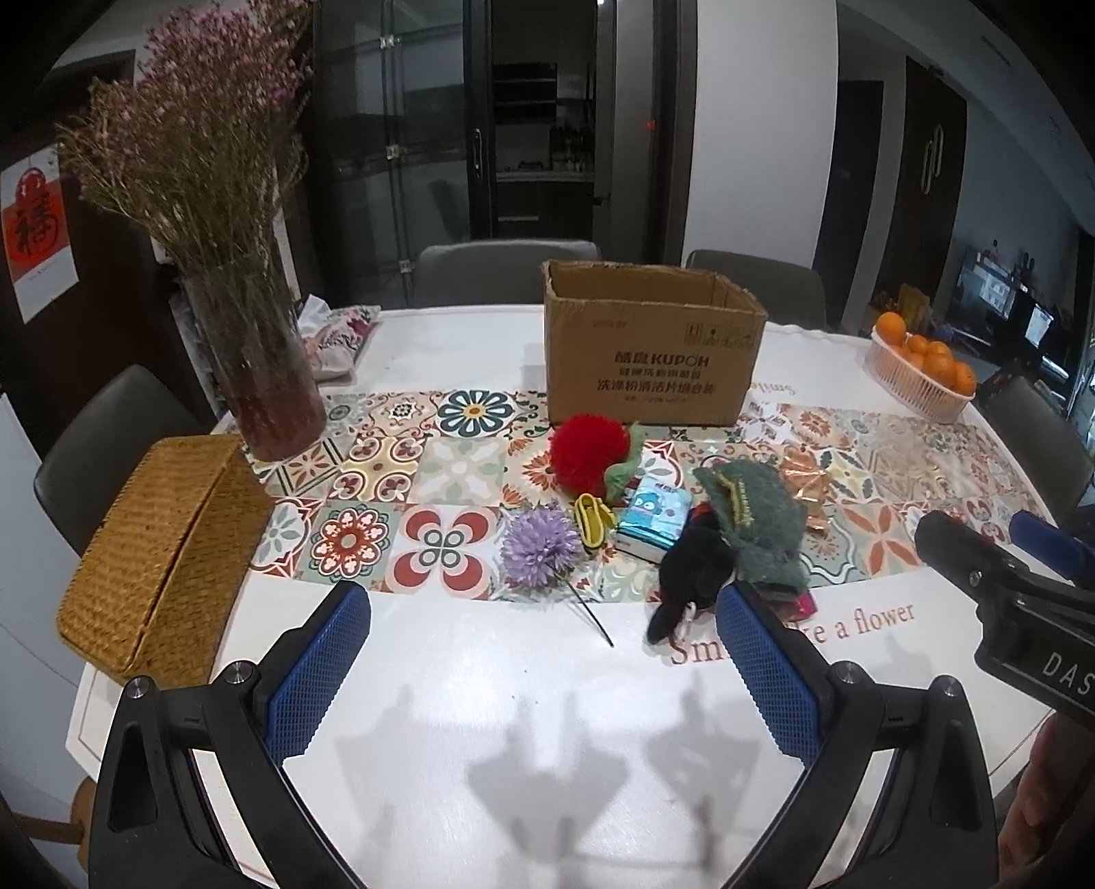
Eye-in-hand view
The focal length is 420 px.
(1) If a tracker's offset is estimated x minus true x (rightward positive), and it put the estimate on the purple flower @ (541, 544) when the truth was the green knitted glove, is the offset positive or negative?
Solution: negative
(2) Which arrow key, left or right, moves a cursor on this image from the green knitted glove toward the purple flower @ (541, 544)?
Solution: left
